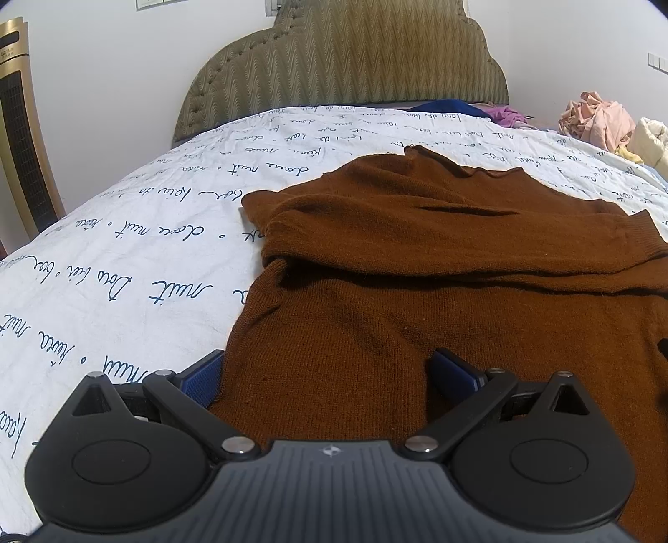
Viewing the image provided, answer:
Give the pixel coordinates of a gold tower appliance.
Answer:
(21,134)

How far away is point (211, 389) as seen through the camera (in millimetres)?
119

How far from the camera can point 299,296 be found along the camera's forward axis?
0.569 feet

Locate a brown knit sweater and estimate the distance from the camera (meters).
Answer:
[438,267], 0.175 meters

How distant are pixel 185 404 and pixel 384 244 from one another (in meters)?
0.153

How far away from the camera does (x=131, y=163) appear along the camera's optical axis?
0.807 metres

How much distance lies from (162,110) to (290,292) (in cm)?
95.3

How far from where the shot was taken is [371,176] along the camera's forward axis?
0.955 feet

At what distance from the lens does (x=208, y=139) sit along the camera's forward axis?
0.549 metres

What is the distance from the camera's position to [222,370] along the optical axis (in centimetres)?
12.9

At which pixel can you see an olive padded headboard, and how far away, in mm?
(346,54), 983 mm

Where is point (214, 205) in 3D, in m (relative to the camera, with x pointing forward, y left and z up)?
(0.277, 0.109, 0.069)

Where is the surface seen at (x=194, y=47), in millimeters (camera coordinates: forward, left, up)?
(723, 432, 734)

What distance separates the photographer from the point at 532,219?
0.235 metres

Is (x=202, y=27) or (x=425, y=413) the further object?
(x=202, y=27)

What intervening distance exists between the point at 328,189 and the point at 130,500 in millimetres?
276

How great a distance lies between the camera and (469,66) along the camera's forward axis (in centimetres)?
137.7

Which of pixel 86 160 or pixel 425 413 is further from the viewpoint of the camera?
pixel 86 160

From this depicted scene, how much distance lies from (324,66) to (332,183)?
0.968m

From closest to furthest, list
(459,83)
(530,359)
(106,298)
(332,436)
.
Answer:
1. (332,436)
2. (530,359)
3. (106,298)
4. (459,83)
